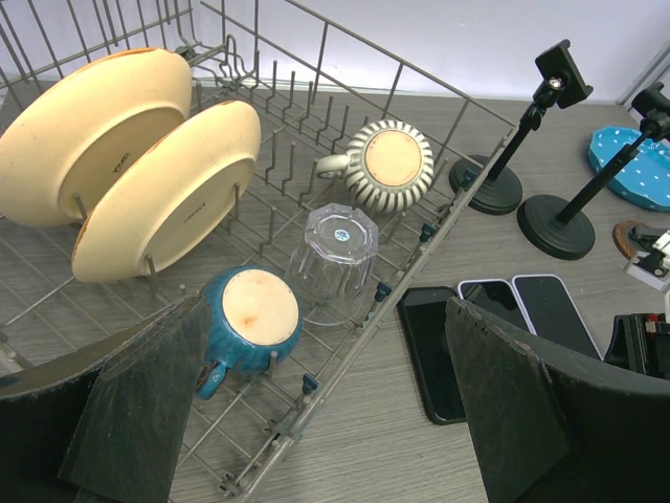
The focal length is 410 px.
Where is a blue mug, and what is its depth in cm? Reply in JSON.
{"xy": [257, 320], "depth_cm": 30.0}
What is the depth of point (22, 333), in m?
0.370
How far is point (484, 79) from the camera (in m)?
0.772
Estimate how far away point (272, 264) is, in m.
0.462
